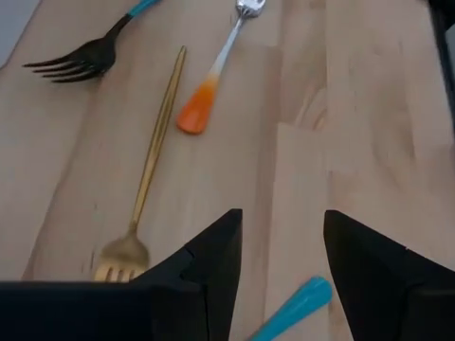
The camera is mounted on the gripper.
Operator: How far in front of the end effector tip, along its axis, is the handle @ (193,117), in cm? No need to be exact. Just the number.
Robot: 13
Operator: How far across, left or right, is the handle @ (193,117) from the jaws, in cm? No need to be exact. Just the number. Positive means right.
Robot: -6
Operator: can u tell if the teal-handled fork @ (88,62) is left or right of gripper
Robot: left
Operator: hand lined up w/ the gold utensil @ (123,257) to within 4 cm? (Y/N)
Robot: N
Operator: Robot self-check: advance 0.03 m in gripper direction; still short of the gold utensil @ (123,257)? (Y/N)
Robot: Y
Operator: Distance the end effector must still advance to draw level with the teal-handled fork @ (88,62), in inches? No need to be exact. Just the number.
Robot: 5
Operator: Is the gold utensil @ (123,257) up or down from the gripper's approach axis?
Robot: down
